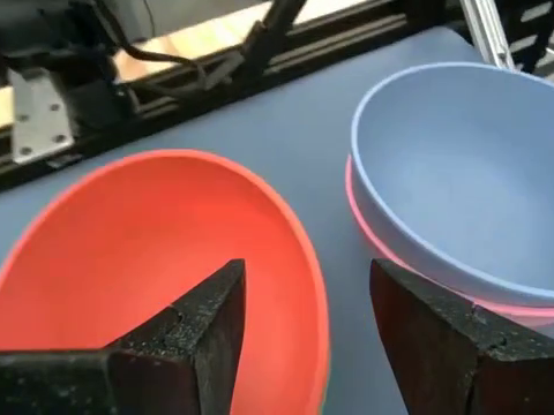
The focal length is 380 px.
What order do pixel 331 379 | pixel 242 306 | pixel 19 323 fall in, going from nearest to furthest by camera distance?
pixel 242 306, pixel 19 323, pixel 331 379

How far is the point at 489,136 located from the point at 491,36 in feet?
0.507

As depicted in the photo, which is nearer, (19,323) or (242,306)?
(242,306)

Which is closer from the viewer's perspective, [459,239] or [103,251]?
[103,251]

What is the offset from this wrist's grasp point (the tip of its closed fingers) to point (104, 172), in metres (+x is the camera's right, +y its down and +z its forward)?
(-0.090, -0.036, 0.063)

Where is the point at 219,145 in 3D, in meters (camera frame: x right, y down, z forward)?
(-0.053, -0.057, 0.348)

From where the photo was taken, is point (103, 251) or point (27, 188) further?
point (27, 188)

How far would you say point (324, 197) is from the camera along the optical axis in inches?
11.77

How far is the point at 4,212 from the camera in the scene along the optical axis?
31.2 cm

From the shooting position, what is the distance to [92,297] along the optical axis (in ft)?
0.610

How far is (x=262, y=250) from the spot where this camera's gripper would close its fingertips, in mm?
75

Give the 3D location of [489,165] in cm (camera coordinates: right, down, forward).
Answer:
(15.2, -3.0, 26.7)

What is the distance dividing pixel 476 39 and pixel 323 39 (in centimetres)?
15.7

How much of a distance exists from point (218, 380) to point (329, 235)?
0.209m

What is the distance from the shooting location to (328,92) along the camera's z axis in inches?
15.21

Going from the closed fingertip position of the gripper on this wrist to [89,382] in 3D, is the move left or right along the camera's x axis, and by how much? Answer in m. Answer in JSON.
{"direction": "left", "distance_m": 0.027}

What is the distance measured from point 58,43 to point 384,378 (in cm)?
33.9

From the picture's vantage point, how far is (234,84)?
0.385 meters

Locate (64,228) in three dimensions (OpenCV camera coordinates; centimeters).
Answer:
(-9.9, 1.0, 17.2)

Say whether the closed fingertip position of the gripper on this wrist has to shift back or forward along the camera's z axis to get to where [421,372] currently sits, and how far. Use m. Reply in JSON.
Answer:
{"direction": "back", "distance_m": 0.033}

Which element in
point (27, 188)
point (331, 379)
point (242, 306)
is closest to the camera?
point (242, 306)

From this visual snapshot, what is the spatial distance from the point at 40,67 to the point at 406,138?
11.81 inches

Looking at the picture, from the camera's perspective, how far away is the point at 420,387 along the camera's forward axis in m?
0.078

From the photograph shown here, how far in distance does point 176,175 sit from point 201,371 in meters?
0.131

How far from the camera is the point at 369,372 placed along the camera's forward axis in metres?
0.216

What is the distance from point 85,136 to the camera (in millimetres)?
345

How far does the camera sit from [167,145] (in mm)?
353
